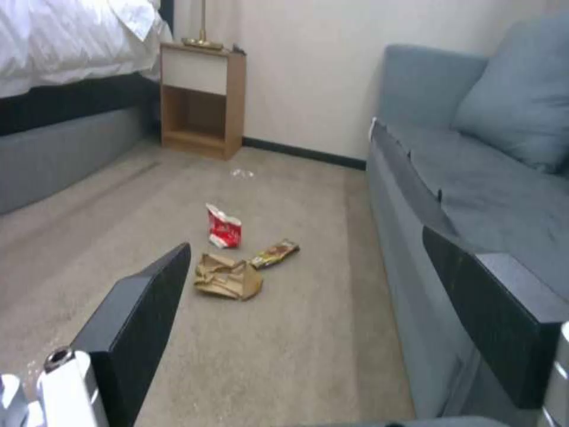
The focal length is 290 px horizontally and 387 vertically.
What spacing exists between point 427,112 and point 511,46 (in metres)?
0.399

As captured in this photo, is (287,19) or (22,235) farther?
(287,19)

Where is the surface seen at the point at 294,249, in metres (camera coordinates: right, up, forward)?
(0.036, -0.102, 0.987)

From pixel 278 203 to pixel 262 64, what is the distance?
84.2 cm

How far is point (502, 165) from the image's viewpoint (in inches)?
34.92

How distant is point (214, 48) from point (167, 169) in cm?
56.5

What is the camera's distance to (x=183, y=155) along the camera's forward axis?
65.19 inches

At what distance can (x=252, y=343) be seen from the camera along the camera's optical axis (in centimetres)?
65.7

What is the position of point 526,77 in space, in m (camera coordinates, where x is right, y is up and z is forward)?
(0.897, 0.367, 1.065)

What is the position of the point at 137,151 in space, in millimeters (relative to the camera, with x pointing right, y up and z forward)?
(-804, 241, 1602)

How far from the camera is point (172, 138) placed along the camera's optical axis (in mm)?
1696

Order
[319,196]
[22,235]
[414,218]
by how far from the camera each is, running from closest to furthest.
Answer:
[414,218] < [22,235] < [319,196]

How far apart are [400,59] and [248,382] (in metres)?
1.463

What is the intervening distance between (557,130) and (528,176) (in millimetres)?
244

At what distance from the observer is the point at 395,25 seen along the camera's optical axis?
1.637 m

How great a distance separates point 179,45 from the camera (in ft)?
4.998

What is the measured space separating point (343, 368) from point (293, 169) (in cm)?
115.7

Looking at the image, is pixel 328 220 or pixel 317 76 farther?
pixel 317 76

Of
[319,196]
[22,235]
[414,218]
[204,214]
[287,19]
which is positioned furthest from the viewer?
[287,19]

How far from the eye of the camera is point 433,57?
150.0 centimetres

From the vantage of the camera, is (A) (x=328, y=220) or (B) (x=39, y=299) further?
(A) (x=328, y=220)

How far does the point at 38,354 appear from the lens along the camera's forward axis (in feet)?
1.854

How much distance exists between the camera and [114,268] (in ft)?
2.628
